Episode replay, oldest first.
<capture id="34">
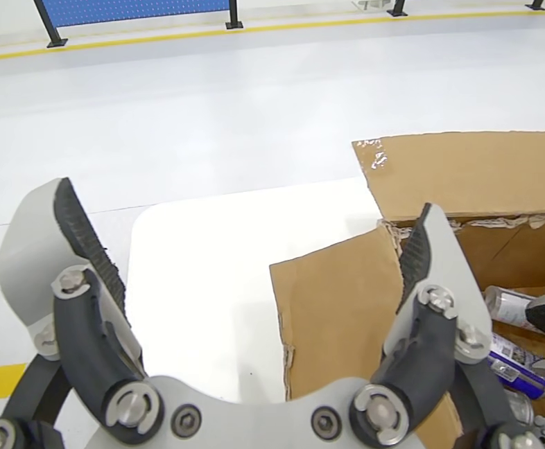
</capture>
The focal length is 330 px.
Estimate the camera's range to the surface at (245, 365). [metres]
Around 0.39m.
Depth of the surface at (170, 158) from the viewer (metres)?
The depth is 1.60m.
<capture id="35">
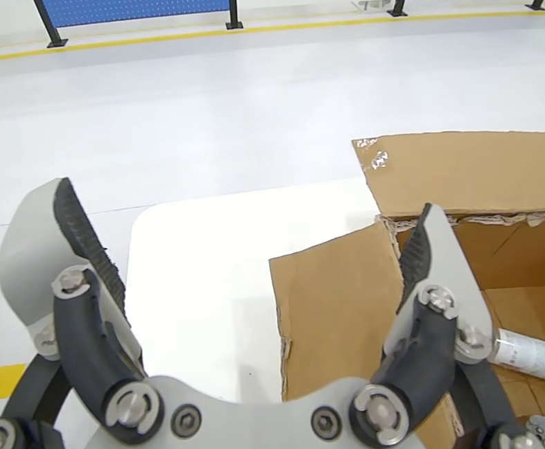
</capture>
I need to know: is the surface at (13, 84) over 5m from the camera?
No
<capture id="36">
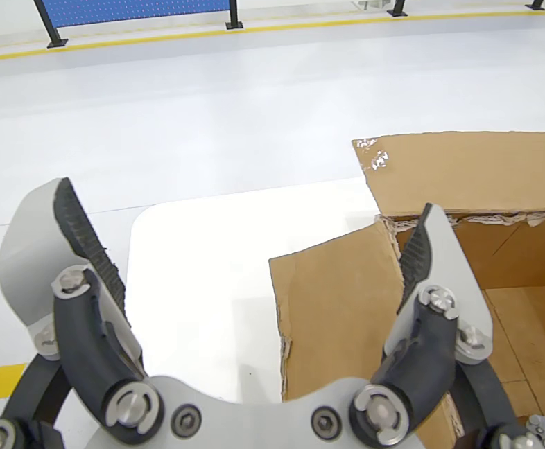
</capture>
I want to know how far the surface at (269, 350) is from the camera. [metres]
Around 0.40m.
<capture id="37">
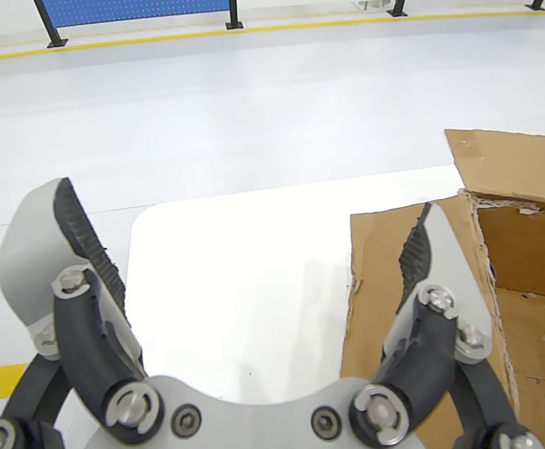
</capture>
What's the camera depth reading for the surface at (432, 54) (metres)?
Looks like 2.30m.
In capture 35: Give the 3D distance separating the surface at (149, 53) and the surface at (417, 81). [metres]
Approximately 1.88m.
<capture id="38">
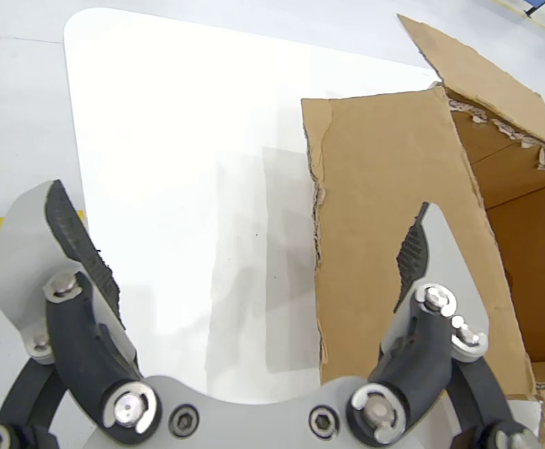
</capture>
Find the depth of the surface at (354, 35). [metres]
1.95m, roughly.
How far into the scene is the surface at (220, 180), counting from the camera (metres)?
The camera is 0.32m from the surface at (220, 180).
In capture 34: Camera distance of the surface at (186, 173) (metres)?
It's about 1.54m away.
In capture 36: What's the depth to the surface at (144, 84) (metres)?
It's about 2.00m away.
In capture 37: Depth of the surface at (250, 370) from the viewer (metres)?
Maybe 0.38m.
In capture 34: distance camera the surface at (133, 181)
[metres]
Roughly 1.51m from the viewpoint.
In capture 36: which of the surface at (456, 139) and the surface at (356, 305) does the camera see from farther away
the surface at (456, 139)
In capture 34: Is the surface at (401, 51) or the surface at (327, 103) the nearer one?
It looks like the surface at (327, 103) is nearer.
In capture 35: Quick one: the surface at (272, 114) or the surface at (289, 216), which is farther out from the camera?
That's the surface at (272, 114).
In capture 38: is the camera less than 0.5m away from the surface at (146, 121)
Yes
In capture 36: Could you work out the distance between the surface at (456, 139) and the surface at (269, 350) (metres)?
It comes to 0.33m.
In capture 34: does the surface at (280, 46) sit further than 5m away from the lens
No
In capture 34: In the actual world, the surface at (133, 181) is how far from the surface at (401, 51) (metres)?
Close to 2.08m.
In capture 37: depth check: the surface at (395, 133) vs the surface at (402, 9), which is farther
Looks like the surface at (402, 9).
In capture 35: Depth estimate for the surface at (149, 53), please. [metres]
Looks like 2.26m.
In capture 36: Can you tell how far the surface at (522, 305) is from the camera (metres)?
The surface at (522, 305) sits about 0.44m away.
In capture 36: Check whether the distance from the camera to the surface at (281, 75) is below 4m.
Yes
